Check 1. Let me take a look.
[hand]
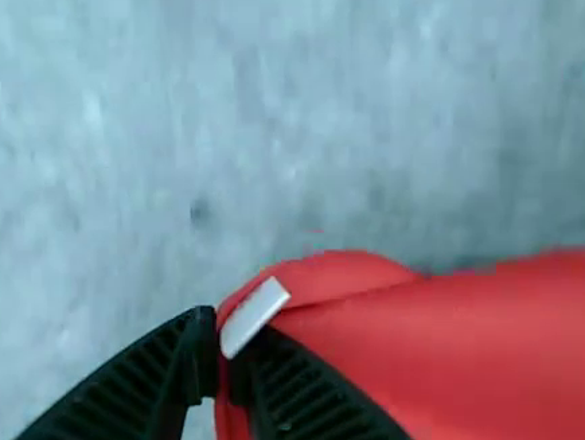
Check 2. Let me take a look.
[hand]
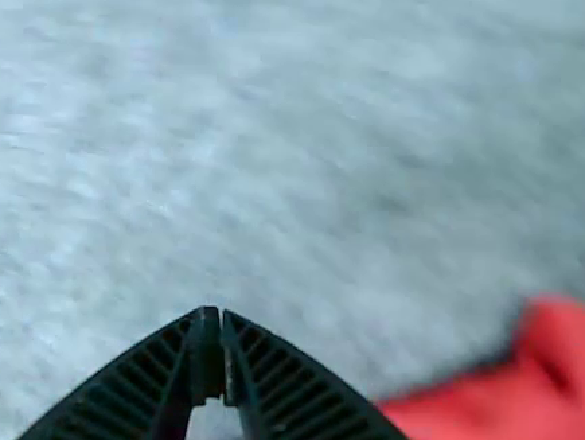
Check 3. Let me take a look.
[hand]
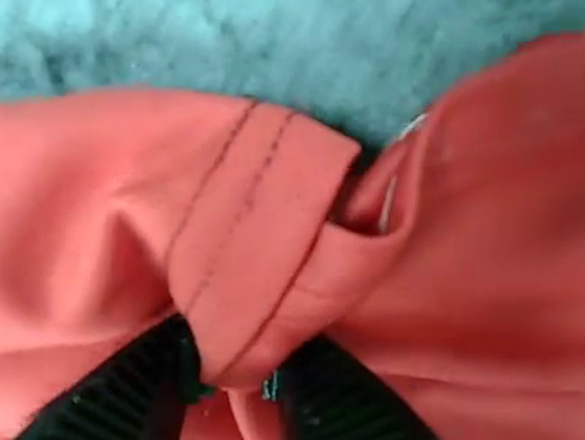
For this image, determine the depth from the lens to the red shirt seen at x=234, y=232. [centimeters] The distance from the camera to the red shirt seen at x=234, y=232 comes out to 11.2 centimeters.
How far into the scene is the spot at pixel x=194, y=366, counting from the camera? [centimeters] Measured from the camera, the spot at pixel x=194, y=366 is 11.7 centimeters away.
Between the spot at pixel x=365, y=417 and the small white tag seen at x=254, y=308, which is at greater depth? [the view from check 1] Between the spot at pixel x=365, y=417 and the small white tag seen at x=254, y=308, the greater distance from the camera belongs to the small white tag seen at x=254, y=308.
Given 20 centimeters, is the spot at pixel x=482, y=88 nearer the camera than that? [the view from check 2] Yes
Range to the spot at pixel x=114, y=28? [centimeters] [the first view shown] Along the camera's viewing axis, the spot at pixel x=114, y=28 is 13.3 centimeters out.
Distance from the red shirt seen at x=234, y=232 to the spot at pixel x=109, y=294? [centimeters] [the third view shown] The real-world distance between the spot at pixel x=109, y=294 and the red shirt seen at x=234, y=232 is approximately 3.2 centimeters.
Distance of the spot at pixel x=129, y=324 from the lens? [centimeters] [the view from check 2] The camera sees the spot at pixel x=129, y=324 at a depth of 18.5 centimeters.
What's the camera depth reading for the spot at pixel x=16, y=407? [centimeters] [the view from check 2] Along the camera's viewing axis, the spot at pixel x=16, y=407 is 19.7 centimeters out.
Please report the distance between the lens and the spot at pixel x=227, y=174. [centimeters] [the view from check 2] The spot at pixel x=227, y=174 sits 16.5 centimeters from the camera.
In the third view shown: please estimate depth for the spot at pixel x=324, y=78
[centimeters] Relative to the camera, the spot at pixel x=324, y=78 sits at a depth of 11.1 centimeters.
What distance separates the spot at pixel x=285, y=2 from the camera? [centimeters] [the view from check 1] Looking through the camera, the spot at pixel x=285, y=2 is about 13.4 centimeters away.
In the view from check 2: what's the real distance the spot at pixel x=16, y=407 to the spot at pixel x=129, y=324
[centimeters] The distance from the spot at pixel x=16, y=407 to the spot at pixel x=129, y=324 is 5.2 centimeters.
